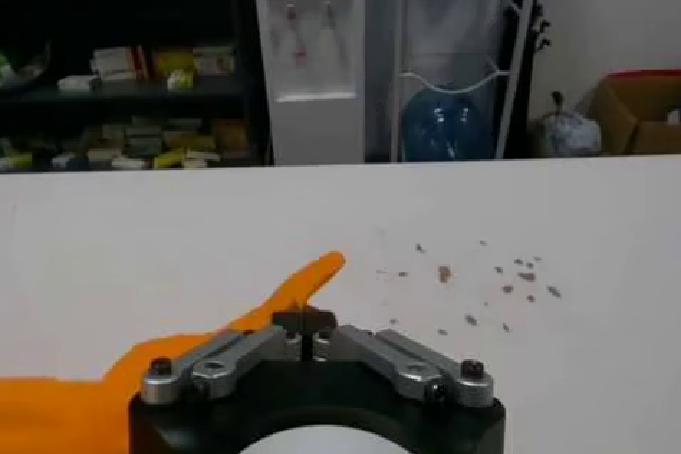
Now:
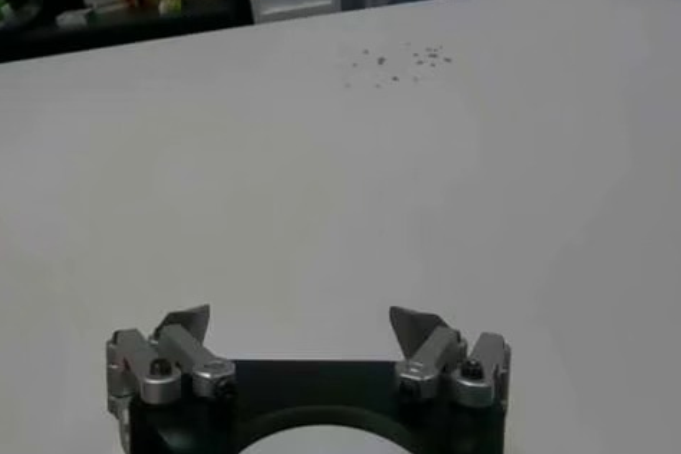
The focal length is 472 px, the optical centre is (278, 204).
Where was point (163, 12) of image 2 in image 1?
[170, 88]
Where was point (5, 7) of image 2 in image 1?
[4, 68]
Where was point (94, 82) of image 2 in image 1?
[21, 238]
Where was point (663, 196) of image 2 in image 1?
out of view
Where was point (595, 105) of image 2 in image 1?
out of view
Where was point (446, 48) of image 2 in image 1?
[547, 267]
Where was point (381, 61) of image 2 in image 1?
[445, 277]
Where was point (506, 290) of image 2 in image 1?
out of view
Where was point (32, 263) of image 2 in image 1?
out of view
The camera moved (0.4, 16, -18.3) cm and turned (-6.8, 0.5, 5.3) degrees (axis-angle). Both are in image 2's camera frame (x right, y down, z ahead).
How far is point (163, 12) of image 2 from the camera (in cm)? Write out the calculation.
Same point in image 1: (170, 88)
Lens distortion: small
Corrected for the turn = (170, 88) rotated by (6.8, -0.5, -5.3) degrees = (148, 38)
Shift in y = 38 − 12 = 26 px
Pixels from centre = 38 − 204 = -166 px
Depth = (focal length × move down − pixels from centre × move ahead) ÷ shift = (472 × 16 − (-166) × (-18.3)) ÷ 26 = (7552 − 3037.8) ÷ 26 = 4514.2 ÷ 26 = 173.6 cm
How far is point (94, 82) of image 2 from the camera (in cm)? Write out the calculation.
Same point in image 1: (21, 238)
Lens distortion: small
Corrected for the turn = (21, 238) rotated by (6.8, -0.5, -5.3) degrees = (18, 206)
Shift in y = 206 − 82 = 124 px
Pixels from centre = 206 − 204 = 2 px
Depth = (focal length × move down − pixels from centre × move ahead) ÷ shift = (472 × 16 − 2 × (-18.3)) ÷ 124 = (7552 − (-36.6)) ÷ 124 = 7588.6 ÷ 124 = 61.2 cm
